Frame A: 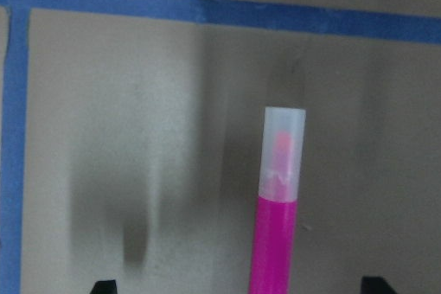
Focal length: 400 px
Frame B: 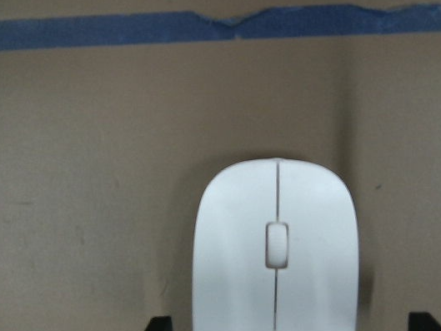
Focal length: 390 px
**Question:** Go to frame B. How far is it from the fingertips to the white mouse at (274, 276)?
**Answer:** 3.4 centimetres

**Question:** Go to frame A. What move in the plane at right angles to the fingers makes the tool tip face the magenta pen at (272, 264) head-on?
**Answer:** 1.4 centimetres right, then 0.9 centimetres up

